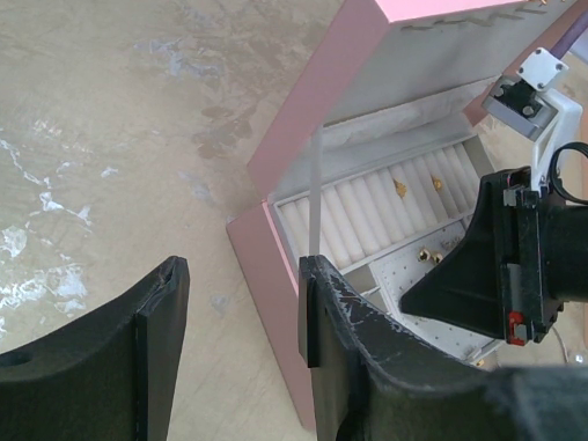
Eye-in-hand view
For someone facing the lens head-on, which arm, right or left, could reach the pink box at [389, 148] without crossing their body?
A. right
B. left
B. left
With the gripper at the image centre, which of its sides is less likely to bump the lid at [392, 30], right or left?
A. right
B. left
B. left
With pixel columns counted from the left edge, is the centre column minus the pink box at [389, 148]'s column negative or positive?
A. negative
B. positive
A. negative
